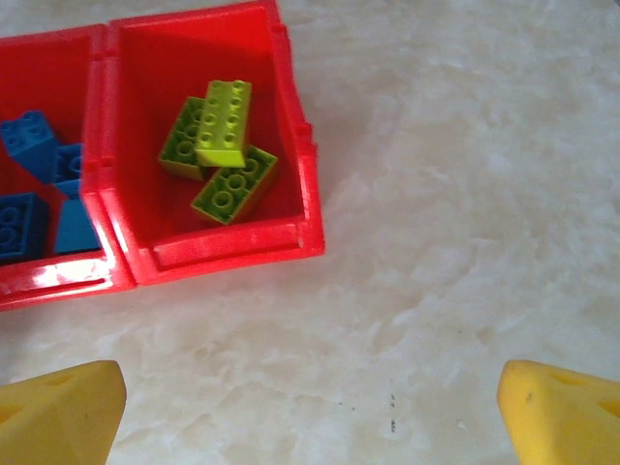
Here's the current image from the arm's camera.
> Imagine showing someone this image flipped left-to-right; which object would they see farther right, the long lime-green studded brick at (177, 157) or the blue brick at (76, 236)?
The blue brick.
> For someone standing across from the camera and looking straight back at it, is the blue lego at (31, 142) to the right or left of the green lego at (220, 140)?
Right.
> When the long lime-green studded brick at (177, 157) is dragged toward the photo's centre, which side of it trails, left or right?
Left.
> If the picture were flipped upside down, would the long lime-green studded brick at (177, 157) be below the blue brick at (76, 236)?
Yes.
> If you cropped rows off the top of the photo one at a time, which of the long lime-green studded brick at (177, 157) or the blue brick at (76, 236) would disappear first?
The long lime-green studded brick.
> Pushing the blue brick at (76, 236) from its right side in the image, would it travel toward the middle or the edge of the photo?
The edge.
